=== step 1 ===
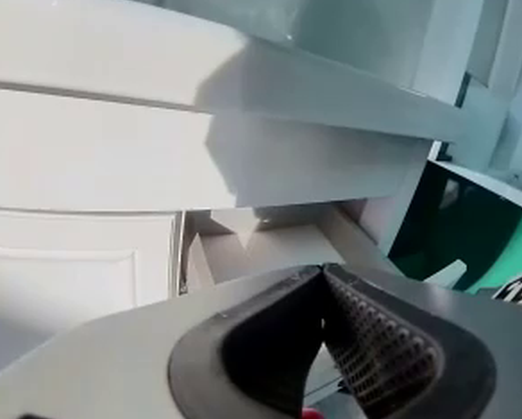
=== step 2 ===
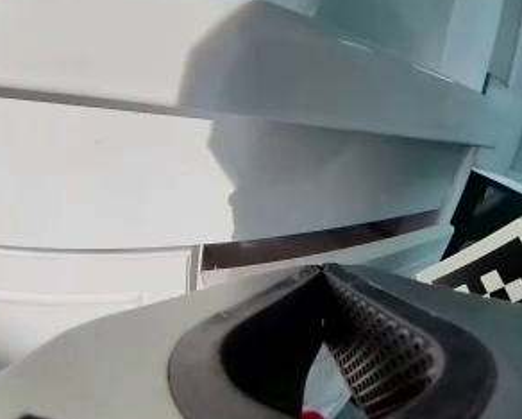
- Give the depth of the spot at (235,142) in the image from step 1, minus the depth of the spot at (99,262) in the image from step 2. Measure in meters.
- 0.048 metres
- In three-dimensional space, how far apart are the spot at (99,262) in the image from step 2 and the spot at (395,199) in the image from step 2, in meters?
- about 0.240 metres
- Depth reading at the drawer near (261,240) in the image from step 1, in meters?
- about 0.416 metres
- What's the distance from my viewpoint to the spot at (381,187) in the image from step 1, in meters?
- about 0.321 metres
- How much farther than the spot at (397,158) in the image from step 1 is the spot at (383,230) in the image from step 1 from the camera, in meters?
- about 0.071 metres
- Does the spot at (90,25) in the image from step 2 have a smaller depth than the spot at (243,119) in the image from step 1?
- yes
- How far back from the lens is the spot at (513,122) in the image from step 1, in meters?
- about 1.745 metres
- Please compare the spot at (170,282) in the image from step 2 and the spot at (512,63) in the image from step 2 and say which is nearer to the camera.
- the spot at (170,282) in the image from step 2
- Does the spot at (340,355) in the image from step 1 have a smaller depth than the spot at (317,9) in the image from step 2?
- yes
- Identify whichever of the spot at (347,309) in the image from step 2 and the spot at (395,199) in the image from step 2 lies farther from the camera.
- the spot at (395,199) in the image from step 2
